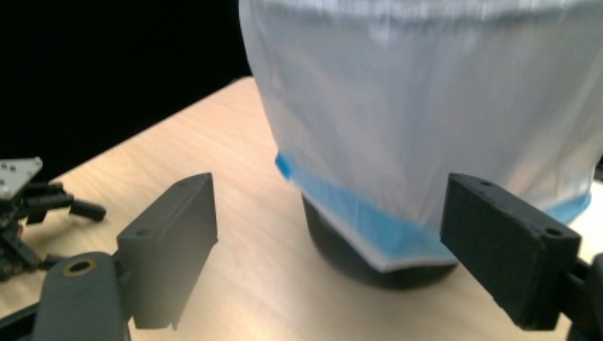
Operator: How far away does point 349,269 sit from the point where this was shot? Roughly is fine.
Robot: Roughly 33 centimeters from the viewpoint.
Operator: How far do you reckon point 349,269 is from point 485,222? Roughly is fine.
Robot: roughly 26 centimeters
Operator: Find the difference in distance from the camera, point 107,172 versus point 485,222. Roughly is fine.
Robot: It's 42 centimeters deeper.
Operator: Using depth, how far is point 440,103 from point 302,313? Roughly is fine.
Robot: They're about 24 centimeters apart.
